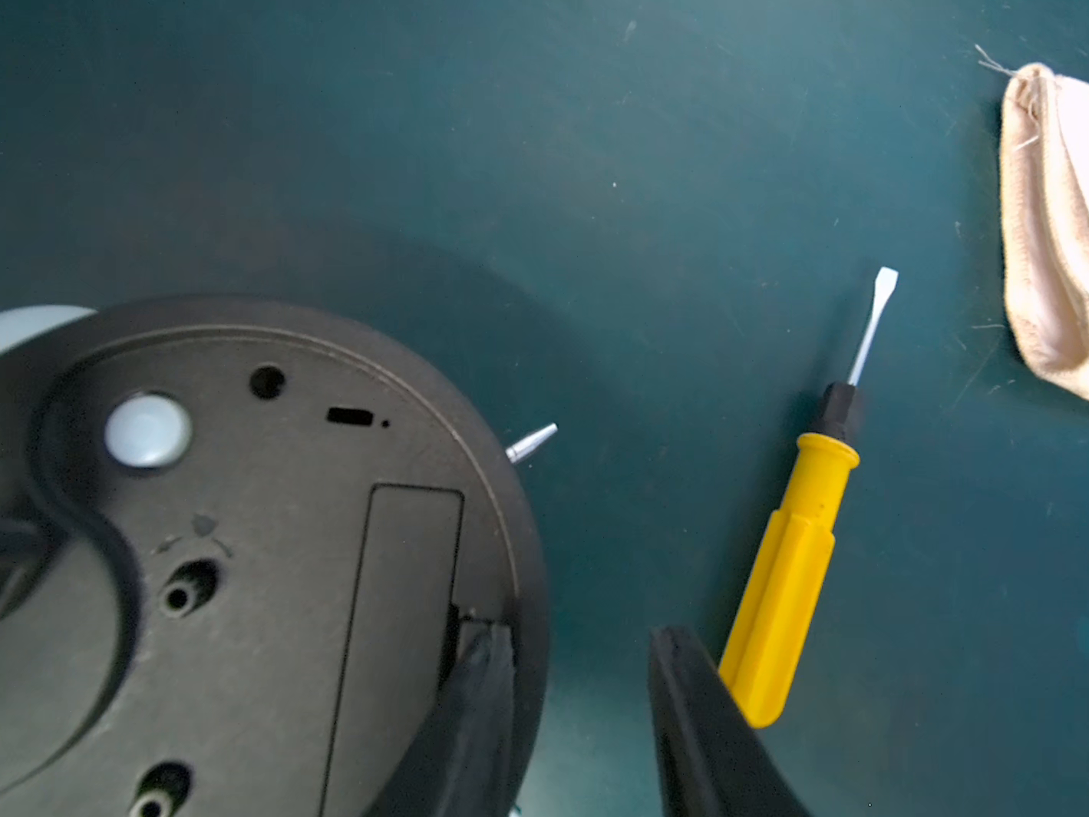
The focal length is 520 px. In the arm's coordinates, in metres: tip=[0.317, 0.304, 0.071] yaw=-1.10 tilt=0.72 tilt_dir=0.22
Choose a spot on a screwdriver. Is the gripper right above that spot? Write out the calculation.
Screwdriver: pixel (791, 560)
Spot straight below the gripper: (563, 654)
Error right in the image ≈ 0.078 m
Error up in the image ≈ 0.013 m
Image right, in the arm's axes = (cos(yaw), sin(yaw)) = (cos(-1.10), sin(-1.10)) = (0.454, -0.891)
Image up, in the arm's axes = (-sin(yaw), cos(yaw)) = (0.891, 0.454)
Move = error right × image right + error up × image up = 0.078 × (0.454, -0.891) + 0.013 × (0.891, 0.454) = (0.047, -0.064) m
New position = tip + move = (0.317, 0.304) + (0.047, -0.064) = (0.364, 0.240) m
Length of the move = √(0.047² + (-0.064)²) = 0.079 m
Lined up (within 0.02 m)? 0.079 ≥ 0.02, so no
